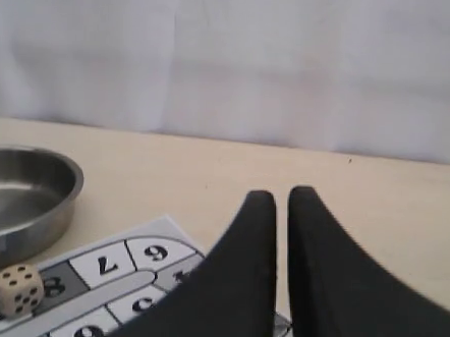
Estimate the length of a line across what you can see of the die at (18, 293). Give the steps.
Physical span ~ 3.8 cm
Opposite edges: (11, 266), (25, 314)
Span in pixels = sqrt((25 - 11)**2 + (314 - 266)**2) = 50 px
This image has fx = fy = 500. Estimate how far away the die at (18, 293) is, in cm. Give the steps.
Distance from the camera = focal length * physical span / span in pixels = 500 * 3.8 / 50 = 38.0 cm
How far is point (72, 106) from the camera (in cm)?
73.4
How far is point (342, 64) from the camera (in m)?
0.692
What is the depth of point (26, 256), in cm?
44.7
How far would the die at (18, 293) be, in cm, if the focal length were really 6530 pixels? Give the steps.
Distance from the camera = focal length * physical span / span in pixels = 6530 * 3.8 / 50 = 496.3 cm
